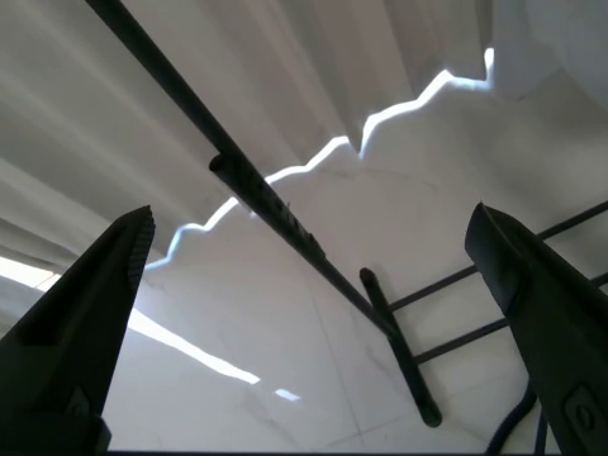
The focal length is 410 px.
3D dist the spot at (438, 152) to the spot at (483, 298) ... 1.5 feet
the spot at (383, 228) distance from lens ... 3.9 feet
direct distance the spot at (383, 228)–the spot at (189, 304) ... 2.2 feet
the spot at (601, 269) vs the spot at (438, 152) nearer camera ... The spot at (601, 269)
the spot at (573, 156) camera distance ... 3.5 feet
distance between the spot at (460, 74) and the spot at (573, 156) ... 1.4 feet
